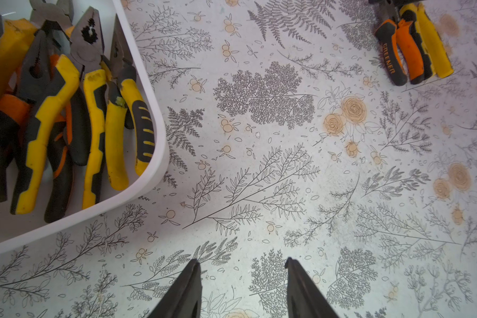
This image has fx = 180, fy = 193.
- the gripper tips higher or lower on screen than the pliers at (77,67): lower
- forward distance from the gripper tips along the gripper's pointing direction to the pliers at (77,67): 11.4cm
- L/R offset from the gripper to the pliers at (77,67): 15.1cm to the left
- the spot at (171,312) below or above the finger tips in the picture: below
